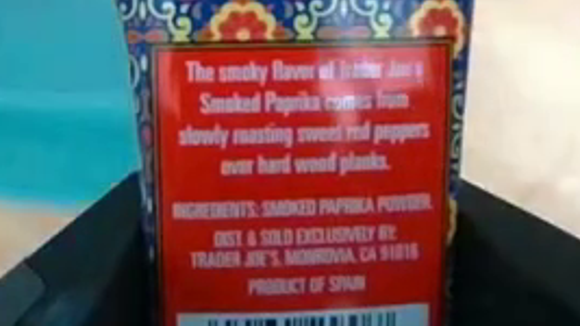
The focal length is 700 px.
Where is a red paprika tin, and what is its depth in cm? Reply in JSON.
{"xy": [294, 7], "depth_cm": 7.9}
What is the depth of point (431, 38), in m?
0.081
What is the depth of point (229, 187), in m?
0.081
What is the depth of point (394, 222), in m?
0.083
